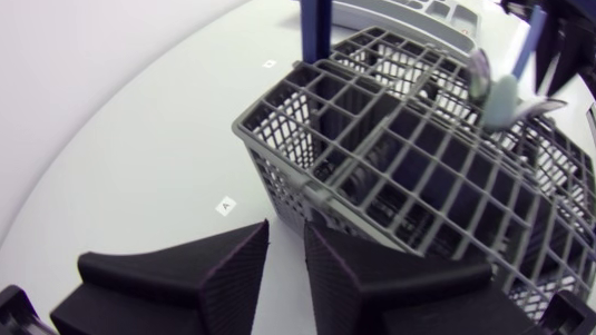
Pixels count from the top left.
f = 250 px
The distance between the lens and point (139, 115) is 33.5cm.
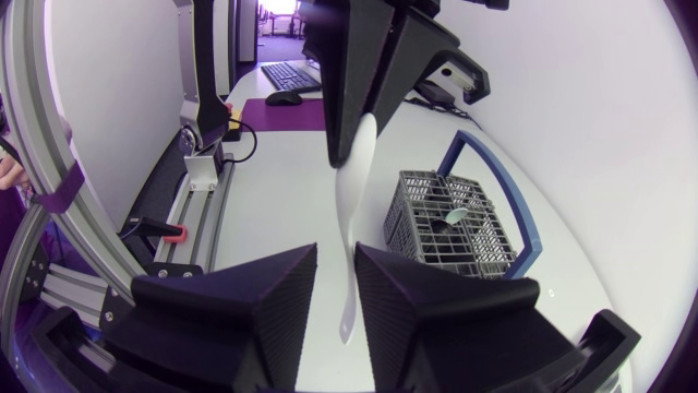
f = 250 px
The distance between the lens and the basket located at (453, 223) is 28.4cm.
